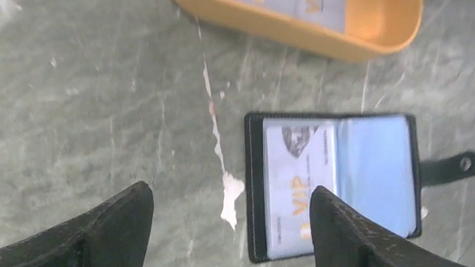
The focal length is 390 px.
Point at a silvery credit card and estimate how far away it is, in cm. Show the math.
Position in the image: (299, 139)
Edges: (300, 119), (300, 252)
Span in pixels = 252 - 119 = 133 px
True span ~ 9.5 cm
Depth = focal length * true span / span in pixels = 390 * 9.5 / 133 = 27.9 cm
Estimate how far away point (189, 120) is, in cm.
25.9
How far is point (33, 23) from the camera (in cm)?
22.6
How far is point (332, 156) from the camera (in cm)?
29.1
